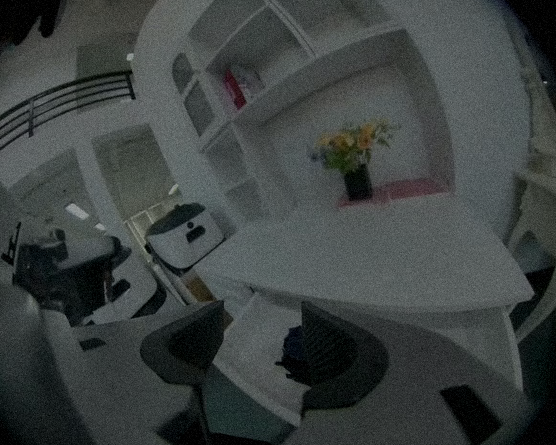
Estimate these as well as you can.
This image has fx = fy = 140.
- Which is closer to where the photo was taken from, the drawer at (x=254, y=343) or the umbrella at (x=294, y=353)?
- The umbrella, I think.
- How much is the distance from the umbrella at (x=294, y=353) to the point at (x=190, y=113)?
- About 1063 mm apart.
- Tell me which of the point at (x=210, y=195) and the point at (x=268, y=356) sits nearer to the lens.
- Looks like the point at (x=268, y=356).
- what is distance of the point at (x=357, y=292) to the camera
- It's roughly 221 mm from the lens.
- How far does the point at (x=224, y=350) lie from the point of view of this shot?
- It's roughly 256 mm from the lens.
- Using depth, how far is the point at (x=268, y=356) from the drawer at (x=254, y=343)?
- Somewhere around 56 mm.
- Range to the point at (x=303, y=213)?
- Looks like 698 mm.
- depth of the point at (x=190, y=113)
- Estimated at 610 mm.
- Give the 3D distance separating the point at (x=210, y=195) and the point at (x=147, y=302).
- It's about 1026 mm.
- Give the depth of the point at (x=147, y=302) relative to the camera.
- Around 654 mm.
